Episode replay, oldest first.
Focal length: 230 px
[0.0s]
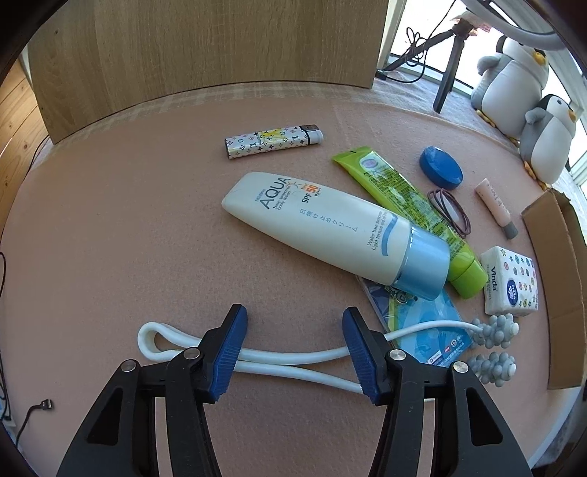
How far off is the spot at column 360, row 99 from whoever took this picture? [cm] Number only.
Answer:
23.1
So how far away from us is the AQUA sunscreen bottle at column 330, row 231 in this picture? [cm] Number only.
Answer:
11.8
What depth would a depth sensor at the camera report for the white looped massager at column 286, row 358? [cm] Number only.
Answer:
11.1
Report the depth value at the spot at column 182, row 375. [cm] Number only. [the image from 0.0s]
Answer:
6.2
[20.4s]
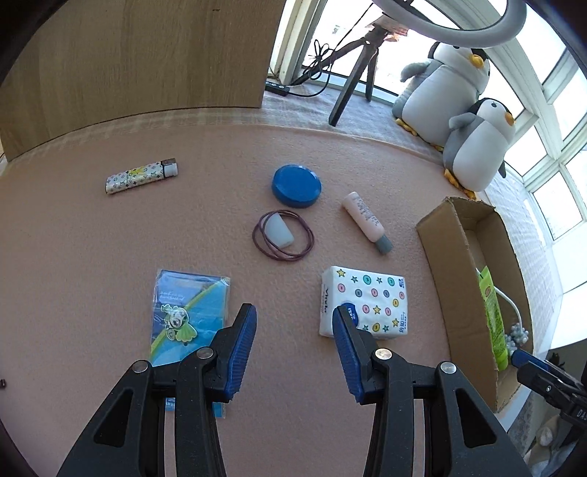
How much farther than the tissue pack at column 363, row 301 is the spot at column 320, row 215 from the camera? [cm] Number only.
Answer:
5.9
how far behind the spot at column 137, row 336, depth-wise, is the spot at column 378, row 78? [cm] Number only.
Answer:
25.8
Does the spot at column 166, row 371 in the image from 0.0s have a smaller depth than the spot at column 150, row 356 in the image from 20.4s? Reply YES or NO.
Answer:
YES
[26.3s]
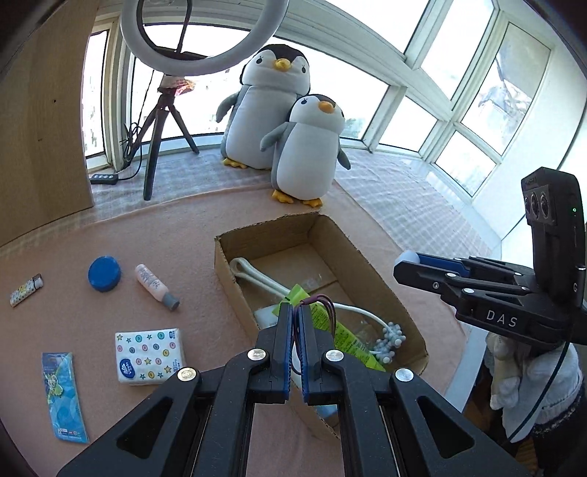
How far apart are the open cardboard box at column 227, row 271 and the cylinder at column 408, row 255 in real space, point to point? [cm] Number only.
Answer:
17.4
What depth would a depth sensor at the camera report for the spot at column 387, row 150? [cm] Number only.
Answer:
97.5
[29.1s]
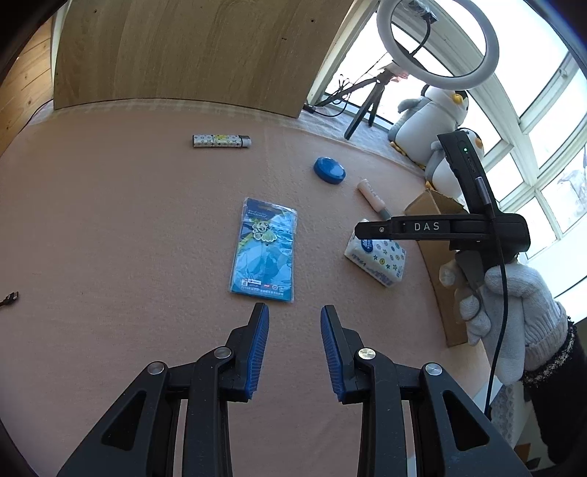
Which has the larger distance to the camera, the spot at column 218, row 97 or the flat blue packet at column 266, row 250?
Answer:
spot at column 218, row 97
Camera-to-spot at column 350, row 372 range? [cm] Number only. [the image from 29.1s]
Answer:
6.8
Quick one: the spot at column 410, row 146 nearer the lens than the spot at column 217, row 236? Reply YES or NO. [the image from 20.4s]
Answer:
NO
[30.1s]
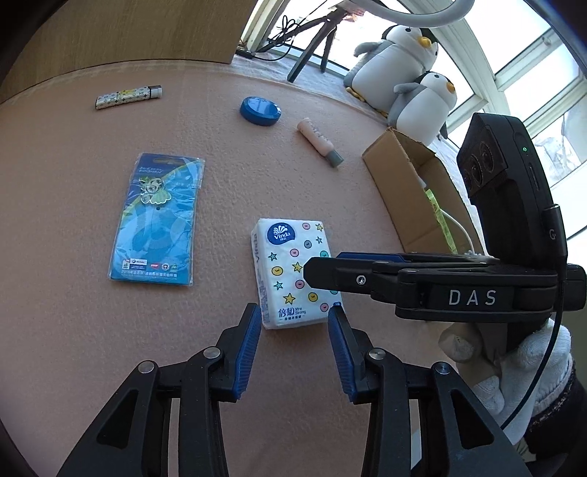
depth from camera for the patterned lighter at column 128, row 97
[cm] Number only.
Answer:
15.3
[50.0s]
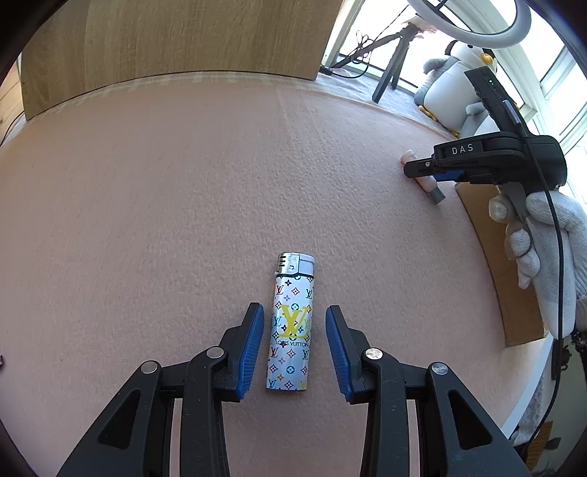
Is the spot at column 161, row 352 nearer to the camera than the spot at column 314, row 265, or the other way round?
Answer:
spot at column 161, row 352
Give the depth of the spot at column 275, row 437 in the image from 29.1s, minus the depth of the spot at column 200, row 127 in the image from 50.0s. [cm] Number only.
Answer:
-3.9
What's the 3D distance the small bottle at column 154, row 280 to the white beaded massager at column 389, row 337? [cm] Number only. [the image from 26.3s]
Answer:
29.0
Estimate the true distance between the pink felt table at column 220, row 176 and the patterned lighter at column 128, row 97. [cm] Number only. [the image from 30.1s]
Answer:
16.0
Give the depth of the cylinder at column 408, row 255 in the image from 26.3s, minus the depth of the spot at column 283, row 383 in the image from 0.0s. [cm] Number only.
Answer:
6.2
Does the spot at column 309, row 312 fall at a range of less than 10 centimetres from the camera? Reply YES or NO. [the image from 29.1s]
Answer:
NO
